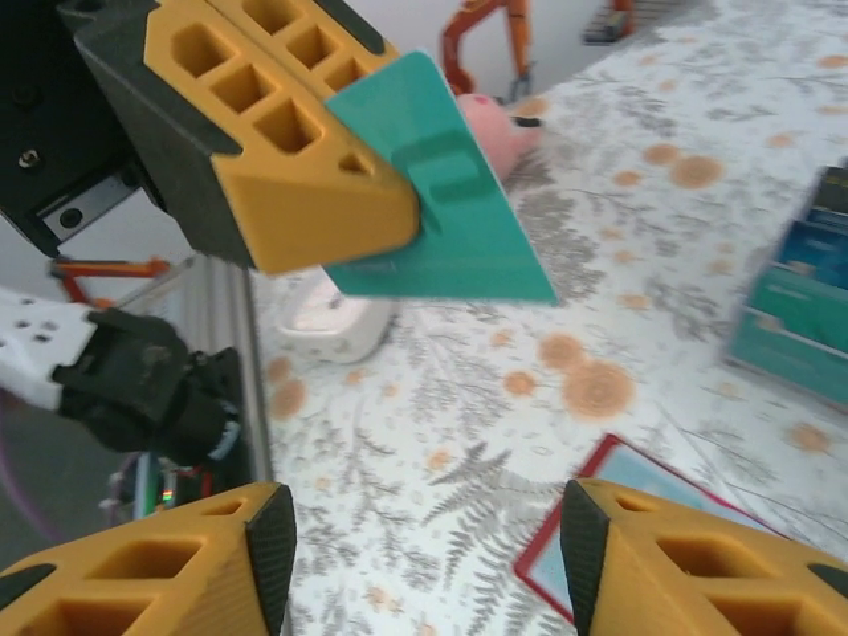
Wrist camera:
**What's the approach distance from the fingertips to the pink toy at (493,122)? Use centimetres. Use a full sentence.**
Only counting the approach direction, the pink toy at (493,122) is forward of the fingertip plane by 43.4 cm.

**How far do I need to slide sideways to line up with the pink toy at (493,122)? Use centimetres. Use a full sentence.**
To be in line with the pink toy at (493,122), the fingertips should slide 6.1 cm right.

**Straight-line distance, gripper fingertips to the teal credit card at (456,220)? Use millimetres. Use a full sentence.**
Measured at the fingertips, my distance to the teal credit card at (456,220) is 56 mm.

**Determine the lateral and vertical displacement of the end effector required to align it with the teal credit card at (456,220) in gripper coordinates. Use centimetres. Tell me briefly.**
It's 0.6 cm right and 4.2 cm up.

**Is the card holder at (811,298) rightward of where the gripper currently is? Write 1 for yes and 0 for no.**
1

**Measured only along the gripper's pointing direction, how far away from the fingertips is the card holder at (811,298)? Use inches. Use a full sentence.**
Depth-wise, along the approach, the card holder at (811,298) lies in front of the fingers by 7.7 in.

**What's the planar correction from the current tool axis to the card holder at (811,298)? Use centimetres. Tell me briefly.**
Shift 21.5 cm right and 4.7 cm down.

